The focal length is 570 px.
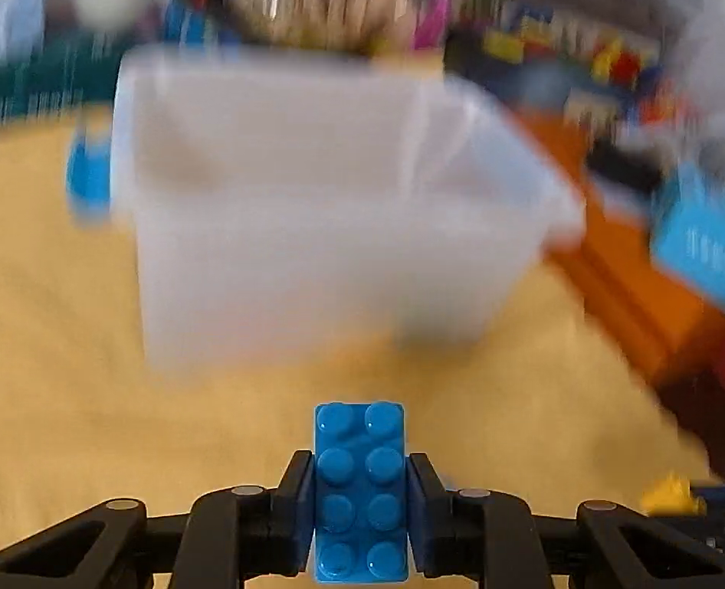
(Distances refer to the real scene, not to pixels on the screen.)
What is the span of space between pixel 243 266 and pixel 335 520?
184 mm

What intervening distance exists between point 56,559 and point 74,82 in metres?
0.543

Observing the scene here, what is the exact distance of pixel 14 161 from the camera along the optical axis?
0.414 meters

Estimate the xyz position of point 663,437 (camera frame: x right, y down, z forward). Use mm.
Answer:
(232, 107, 387)

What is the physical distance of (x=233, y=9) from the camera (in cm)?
54.9

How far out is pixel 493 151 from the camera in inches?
16.24

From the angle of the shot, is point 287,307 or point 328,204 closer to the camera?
point 328,204

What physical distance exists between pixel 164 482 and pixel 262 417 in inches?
2.91

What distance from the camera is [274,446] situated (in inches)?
12.27

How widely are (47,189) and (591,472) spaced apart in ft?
1.506

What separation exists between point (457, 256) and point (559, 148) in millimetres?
286

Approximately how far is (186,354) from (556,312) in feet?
0.955

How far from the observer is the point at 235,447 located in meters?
0.306

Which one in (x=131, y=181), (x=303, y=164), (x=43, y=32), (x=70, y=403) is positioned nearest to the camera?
(x=131, y=181)

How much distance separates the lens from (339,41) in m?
0.596

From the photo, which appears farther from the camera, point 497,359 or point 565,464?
point 497,359

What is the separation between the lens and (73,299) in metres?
0.350

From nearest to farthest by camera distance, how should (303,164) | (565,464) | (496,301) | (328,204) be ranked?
1. (328,204)
2. (565,464)
3. (496,301)
4. (303,164)

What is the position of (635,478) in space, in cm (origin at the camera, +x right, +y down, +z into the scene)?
(19.0, 12.5, 35.0)

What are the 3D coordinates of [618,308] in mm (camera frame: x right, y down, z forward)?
(224, 9, 465)

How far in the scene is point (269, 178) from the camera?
0.437m

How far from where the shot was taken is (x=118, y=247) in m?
0.397
